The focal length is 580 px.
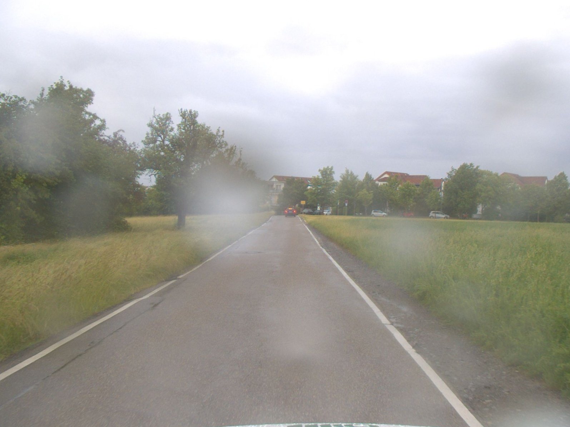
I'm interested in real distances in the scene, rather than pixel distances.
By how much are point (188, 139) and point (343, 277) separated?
2768 centimetres

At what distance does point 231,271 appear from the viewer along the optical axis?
15301mm

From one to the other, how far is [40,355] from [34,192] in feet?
65.6

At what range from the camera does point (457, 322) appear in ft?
27.9

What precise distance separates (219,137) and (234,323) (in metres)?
31.4

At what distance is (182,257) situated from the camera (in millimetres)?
15964

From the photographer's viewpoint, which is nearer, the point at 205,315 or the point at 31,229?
the point at 205,315

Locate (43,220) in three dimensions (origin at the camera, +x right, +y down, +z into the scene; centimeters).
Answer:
(-1214, 34, 2943)

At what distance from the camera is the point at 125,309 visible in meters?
9.65

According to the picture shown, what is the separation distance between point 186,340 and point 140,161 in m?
34.4

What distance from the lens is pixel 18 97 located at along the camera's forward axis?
2627cm

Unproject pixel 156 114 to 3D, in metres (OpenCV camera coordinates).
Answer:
(-9.29, -6.86, 41.96)

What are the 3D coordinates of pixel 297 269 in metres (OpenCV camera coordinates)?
(0.34, 1.44, 15.69)

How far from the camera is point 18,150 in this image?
2589 cm

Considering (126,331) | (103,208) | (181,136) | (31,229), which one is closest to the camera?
(126,331)

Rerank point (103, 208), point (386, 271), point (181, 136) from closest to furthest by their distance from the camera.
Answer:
point (386, 271) → point (103, 208) → point (181, 136)

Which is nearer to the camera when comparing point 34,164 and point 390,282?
point 390,282

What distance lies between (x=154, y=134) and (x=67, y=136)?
15.1 metres

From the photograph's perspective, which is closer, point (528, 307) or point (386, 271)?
point (528, 307)

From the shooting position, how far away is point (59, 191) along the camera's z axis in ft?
95.9

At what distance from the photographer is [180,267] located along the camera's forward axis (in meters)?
15.6

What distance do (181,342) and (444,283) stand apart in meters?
5.28

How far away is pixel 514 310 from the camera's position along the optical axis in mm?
7182
